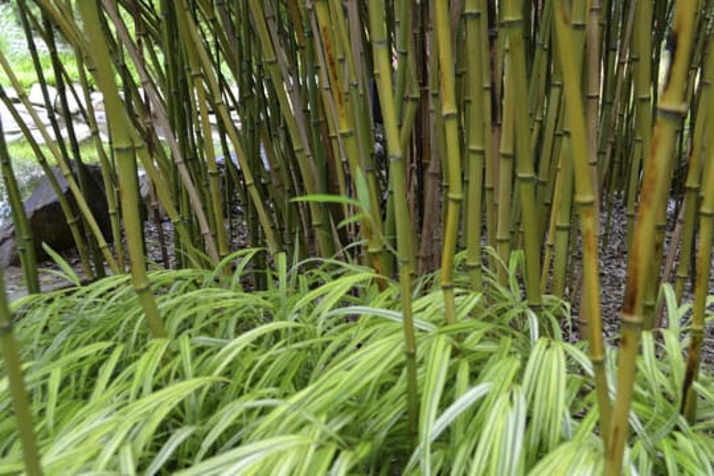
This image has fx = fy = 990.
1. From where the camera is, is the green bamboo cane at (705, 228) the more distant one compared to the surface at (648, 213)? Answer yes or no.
Yes.
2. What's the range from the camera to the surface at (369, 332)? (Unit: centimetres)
About 213.6 cm.
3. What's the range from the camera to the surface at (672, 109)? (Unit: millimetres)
About 1397 mm.
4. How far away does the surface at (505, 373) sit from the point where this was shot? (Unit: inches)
About 75.7 in.
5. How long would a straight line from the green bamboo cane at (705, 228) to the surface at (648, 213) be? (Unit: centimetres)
About 48.3 cm.
